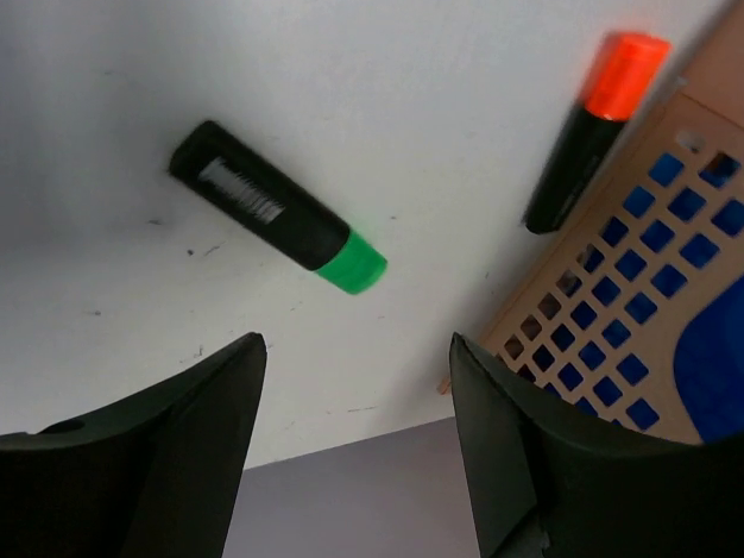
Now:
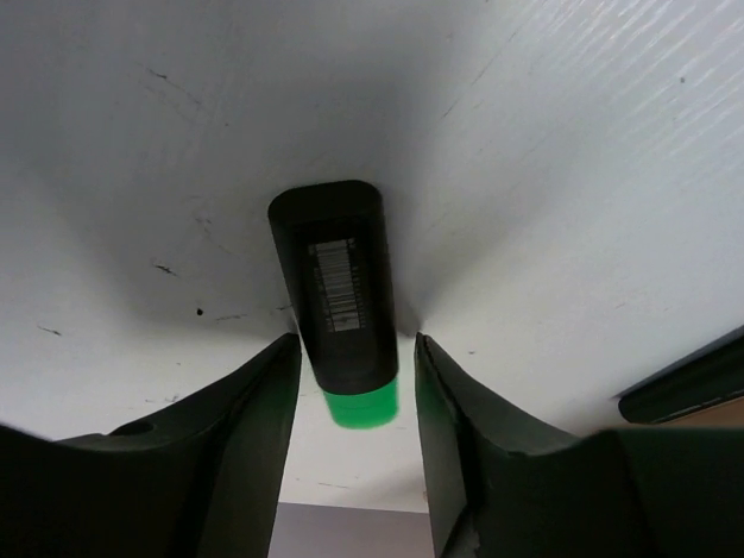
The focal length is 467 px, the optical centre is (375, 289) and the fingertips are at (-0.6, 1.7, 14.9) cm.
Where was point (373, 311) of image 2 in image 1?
[286, 191]
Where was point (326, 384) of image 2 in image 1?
[306, 264]
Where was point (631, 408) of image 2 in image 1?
[535, 222]
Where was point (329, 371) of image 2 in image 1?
[299, 251]
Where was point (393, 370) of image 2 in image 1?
[344, 224]
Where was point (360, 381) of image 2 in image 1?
[326, 246]
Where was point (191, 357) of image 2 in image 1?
[200, 301]
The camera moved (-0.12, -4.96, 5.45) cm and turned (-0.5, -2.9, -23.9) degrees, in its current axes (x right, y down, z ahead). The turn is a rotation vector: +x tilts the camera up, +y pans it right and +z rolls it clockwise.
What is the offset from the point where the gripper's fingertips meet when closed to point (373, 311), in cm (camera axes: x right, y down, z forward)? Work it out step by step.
In image 1: (286, 191)
Lens distortion: small
Corrected for the turn = (286, 191) rotated by (0.5, 2.9, 23.9) degrees = (357, 165)
Shift in y = 165 − 311 = -146 px
Pixels from centre = 165 − 289 = -124 px
Depth = (focal length × move down − pixels from centre × move ahead) ÷ shift = (467 × (-4.96) − (-124) × 5.45) ÷ (-146) = (-2316.32 − (-675.8)) ÷ (-146) = -1640.52 ÷ (-146) = 11.2 cm
Right of the camera = (x − centre x) × depth ÷ focal length = (373 − 375) × 11.2 ÷ 467 = 0.0 cm
Down from the camera = (y − centre y) × depth ÷ focal length = (311 − 289) × 11.2 ÷ 467 = 0.5 cm
From the fingertips = (right, down, depth) − fingertips = (0.0, 0.5, 11.2) − (-0.6, 1.7, 14.9) = (0.6, -1.2, -3.7) cm
Would closing now pinch that exact spot? no
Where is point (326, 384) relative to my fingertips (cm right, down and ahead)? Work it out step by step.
In image 1: (306, 264)
Lens distortion: small
Corrected for the turn = (306, 264) rotated by (0.5, 2.9, 23.9) degrees = (346, 239)
Shift in y = 239 − 384 = -145 px
Pixels from centre = 239 − 289 = -50 px
Depth = (focal length × move down − pixels from centre × move ahead) ÷ shift = (467 × (-4.96) − (-50) × 5.45) ÷ (-145) = (-2316.32 − (-272.5)) ÷ (-145) = -2043.82 ÷ (-145) = 14.1 cm
Right of the camera = (x − centre x) × depth ÷ focal length = (326 − 375) × 14.1 ÷ 467 = -1.5 cm
Down from the camera = (y − centre y) × depth ÷ focal length = (384 − 289) × 14.1 ÷ 467 = 2.9 cm
From the fingertips = (right, down, depth) − fingertips = (-1.5, 2.9, 14.1) − (-0.6, 1.7, 14.9) = (-0.9, 1.2, -0.8) cm
Would closing now pinch that exact spot? yes
